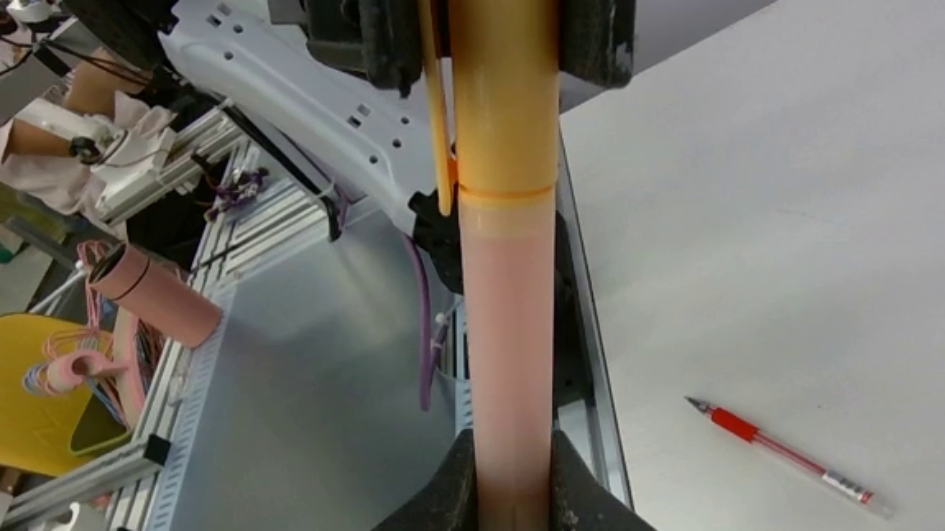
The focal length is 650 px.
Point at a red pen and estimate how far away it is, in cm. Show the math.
Pixel: (750, 433)
Opposite edges: (688, 398), (892, 513)
Apparent span = sqrt((892 - 688)^2 + (513 - 398)^2) = 234 px
Real span ≈ 13.3 cm
Distance from the camera = focal length * real span / apparent span = 650 * 13.3 / 234 = 36.9 cm
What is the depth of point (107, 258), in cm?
75.4
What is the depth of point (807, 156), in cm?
48.0
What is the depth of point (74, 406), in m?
1.402
